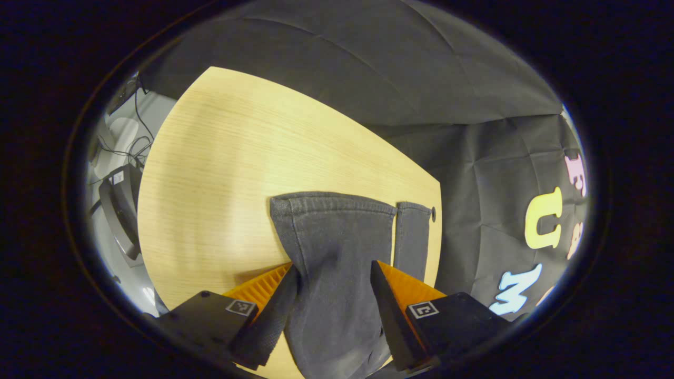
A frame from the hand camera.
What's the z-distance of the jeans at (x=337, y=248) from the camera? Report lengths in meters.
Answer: 0.195 m.
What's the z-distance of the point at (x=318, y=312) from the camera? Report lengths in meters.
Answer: 0.151 m.
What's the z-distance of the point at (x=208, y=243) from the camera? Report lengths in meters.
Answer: 0.111 m.
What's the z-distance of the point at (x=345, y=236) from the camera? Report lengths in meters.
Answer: 0.210 m.
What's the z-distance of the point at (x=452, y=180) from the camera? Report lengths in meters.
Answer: 0.846 m.
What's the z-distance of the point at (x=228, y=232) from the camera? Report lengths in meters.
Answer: 0.126 m.
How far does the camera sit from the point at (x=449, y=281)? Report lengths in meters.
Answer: 0.653 m.
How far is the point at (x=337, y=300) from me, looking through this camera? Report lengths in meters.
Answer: 0.175 m.
